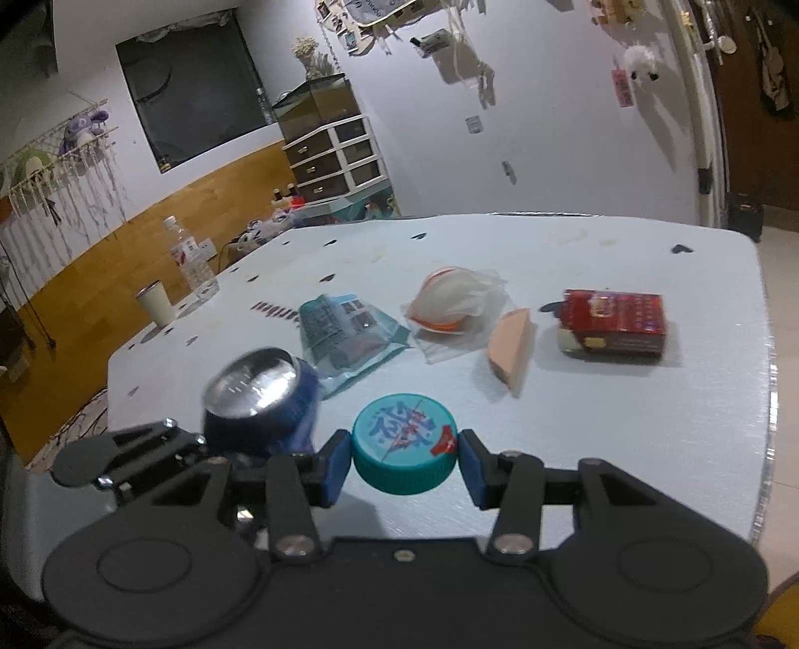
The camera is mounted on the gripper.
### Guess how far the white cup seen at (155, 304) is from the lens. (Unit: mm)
Along the camera's viewing axis, the white cup seen at (155, 304) is 753 mm out.

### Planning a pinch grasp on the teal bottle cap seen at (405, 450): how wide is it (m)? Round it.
Measured across, the teal bottle cap seen at (405, 450) comes to 0.04 m.

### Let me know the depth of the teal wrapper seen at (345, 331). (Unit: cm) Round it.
Seen from the camera, the teal wrapper seen at (345, 331) lies at a depth of 35 cm.

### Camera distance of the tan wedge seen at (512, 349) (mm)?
Looking through the camera, the tan wedge seen at (512, 349) is about 285 mm away.

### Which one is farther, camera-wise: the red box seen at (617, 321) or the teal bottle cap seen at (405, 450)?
Between the red box seen at (617, 321) and the teal bottle cap seen at (405, 450), the more distant from the lens is the red box.

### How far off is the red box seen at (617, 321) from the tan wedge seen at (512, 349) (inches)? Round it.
The red box seen at (617, 321) lies at a distance from the tan wedge seen at (512, 349) of about 3 in.

